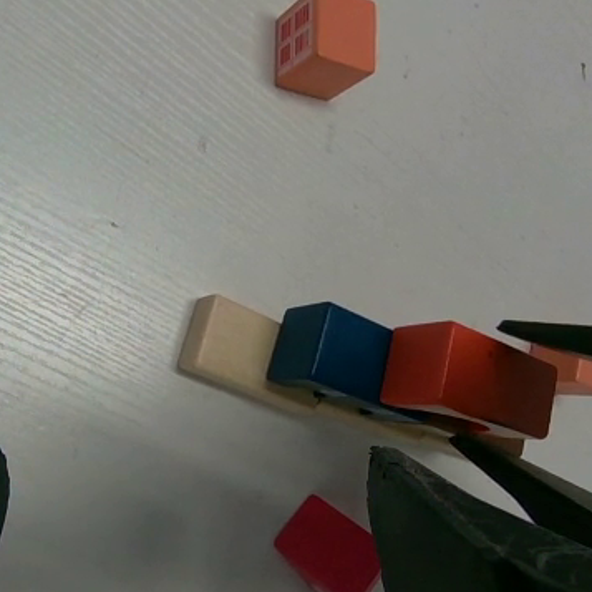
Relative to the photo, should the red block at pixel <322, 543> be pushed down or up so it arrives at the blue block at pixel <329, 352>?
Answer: up
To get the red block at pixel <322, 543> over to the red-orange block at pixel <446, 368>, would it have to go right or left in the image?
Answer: right
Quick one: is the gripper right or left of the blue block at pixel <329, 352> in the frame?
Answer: left
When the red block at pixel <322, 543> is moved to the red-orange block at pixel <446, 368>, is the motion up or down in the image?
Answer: up
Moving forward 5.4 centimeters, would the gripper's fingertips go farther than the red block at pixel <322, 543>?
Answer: Yes.
